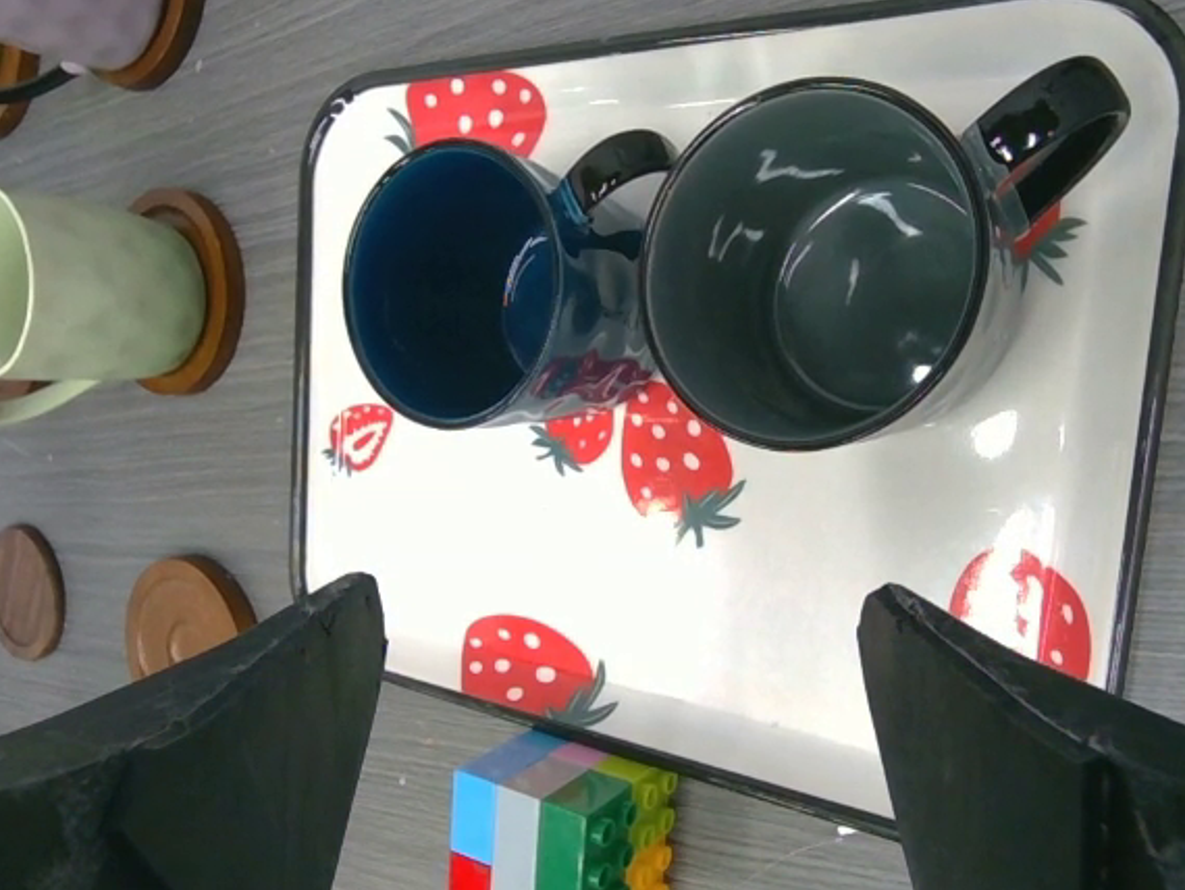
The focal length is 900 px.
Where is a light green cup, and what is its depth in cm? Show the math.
Pixel: (69, 279)
Edge pixels: (49, 197), (93, 386)
Size in the image = √((93 - 49)² + (386 - 197)²) = 194 px
Real size ≈ 8.8 cm
Distance from the camera = focal length × real size / size in the image = 900 × 8.8 / 194 = 40.8 cm
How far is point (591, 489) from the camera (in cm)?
36.2
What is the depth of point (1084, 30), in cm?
25.3
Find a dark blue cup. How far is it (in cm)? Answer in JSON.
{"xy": [491, 317], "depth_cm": 35.2}
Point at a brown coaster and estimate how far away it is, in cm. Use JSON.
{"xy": [192, 614], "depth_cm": 48.9}
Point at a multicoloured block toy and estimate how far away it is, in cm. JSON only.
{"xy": [560, 805], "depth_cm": 30.8}
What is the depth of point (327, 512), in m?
0.43
